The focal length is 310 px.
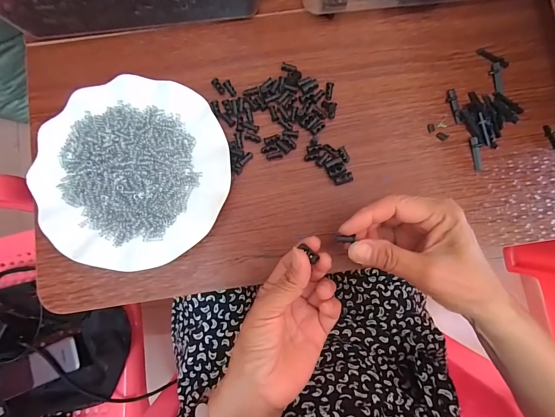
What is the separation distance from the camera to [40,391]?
526mm

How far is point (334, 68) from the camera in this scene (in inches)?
13.35

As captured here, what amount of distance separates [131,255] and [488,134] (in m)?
0.381

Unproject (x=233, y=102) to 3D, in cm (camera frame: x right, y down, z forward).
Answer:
(-4.7, -11.3, 33.3)

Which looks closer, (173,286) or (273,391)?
(273,391)

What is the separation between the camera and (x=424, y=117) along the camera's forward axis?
0.332m

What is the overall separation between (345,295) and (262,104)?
0.913 ft

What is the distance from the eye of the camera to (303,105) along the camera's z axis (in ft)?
1.083

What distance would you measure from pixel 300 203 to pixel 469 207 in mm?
180

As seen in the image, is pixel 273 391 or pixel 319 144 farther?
pixel 319 144

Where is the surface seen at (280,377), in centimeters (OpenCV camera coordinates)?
(0.3, 12.8, 23.8)

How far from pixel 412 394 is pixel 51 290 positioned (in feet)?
1.352

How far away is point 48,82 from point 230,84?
0.668 ft

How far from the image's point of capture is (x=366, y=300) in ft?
1.360

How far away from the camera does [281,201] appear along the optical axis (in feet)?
1.066

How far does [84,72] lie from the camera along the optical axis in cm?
35.2

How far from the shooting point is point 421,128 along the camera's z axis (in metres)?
0.331

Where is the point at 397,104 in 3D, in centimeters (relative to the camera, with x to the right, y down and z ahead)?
(13.1, -11.3, 33.4)

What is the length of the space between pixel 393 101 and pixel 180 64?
23.7cm

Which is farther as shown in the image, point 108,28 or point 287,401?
point 108,28

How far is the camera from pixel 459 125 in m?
0.328
